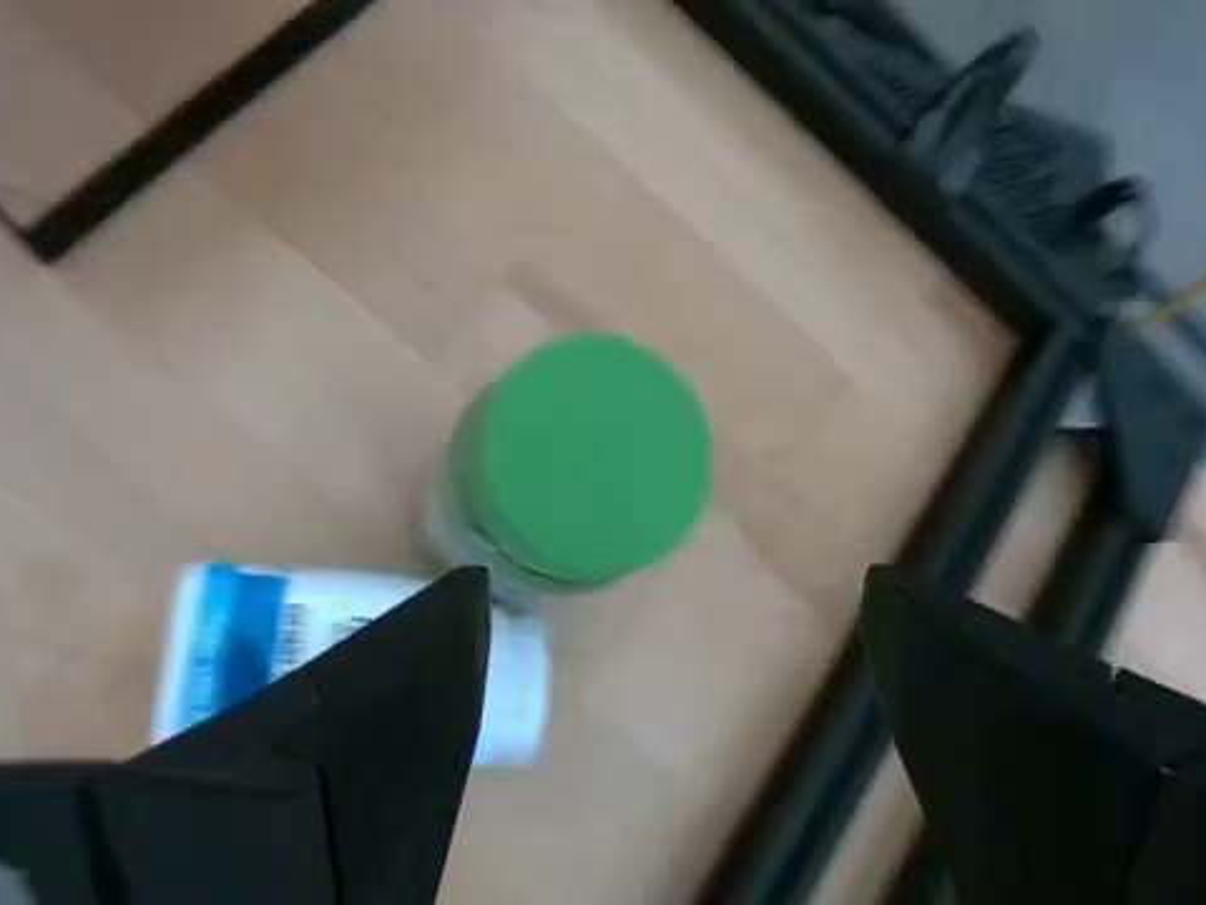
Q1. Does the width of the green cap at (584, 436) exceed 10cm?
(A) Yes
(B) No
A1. (B)

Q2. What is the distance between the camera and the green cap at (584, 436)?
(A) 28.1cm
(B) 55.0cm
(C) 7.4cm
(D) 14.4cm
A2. (D)

